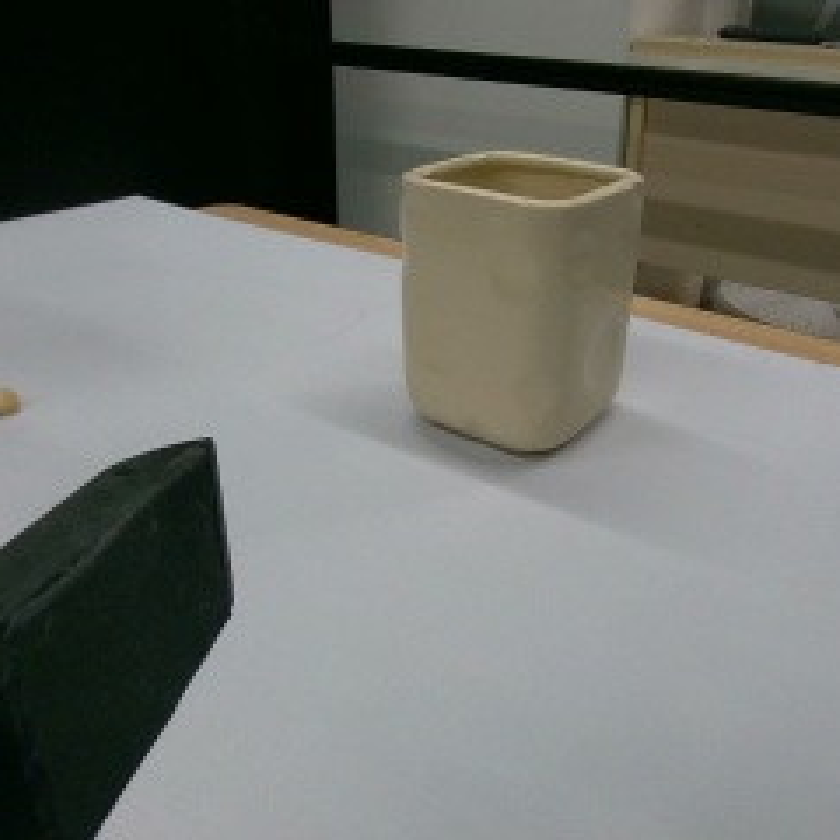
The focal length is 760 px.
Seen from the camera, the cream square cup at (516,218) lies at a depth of 27 centimeters.
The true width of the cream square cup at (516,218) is 9 centimeters.
